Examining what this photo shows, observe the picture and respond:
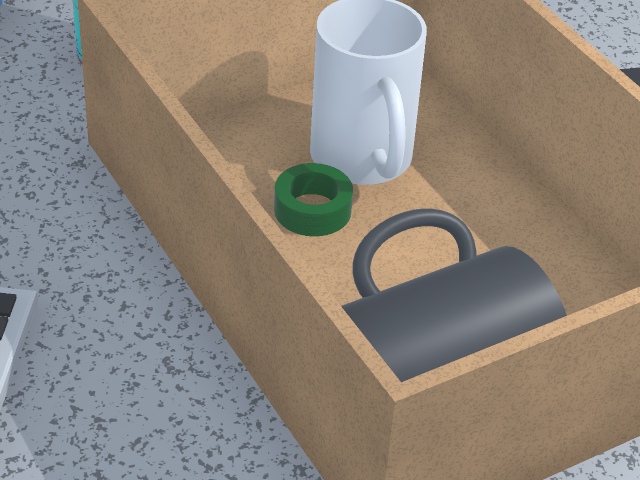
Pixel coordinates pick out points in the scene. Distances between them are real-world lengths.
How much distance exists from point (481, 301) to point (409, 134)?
21.6cm

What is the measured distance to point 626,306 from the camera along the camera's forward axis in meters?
0.740

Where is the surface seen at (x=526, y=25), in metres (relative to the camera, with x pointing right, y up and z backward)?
(0.132, 0.137, -0.947)

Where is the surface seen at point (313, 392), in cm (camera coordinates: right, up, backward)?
(-0.3, -8.0, -77.5)

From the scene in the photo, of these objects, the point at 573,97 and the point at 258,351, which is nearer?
the point at 258,351

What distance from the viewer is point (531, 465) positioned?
0.792m

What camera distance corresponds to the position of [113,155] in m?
0.962

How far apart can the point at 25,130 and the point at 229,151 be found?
0.142 meters

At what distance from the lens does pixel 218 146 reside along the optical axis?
3.292ft

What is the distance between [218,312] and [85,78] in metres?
0.198

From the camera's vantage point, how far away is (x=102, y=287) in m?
0.903

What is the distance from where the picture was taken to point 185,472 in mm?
801

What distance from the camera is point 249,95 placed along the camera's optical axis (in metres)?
1.041

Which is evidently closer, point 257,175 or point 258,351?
point 258,351

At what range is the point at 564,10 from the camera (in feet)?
3.778

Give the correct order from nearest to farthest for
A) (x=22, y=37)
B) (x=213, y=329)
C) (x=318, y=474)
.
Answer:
1. (x=318, y=474)
2. (x=213, y=329)
3. (x=22, y=37)

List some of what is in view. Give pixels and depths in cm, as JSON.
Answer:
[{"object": "mug", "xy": [367, 88], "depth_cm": 92.7}]

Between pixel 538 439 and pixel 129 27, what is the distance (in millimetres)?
380
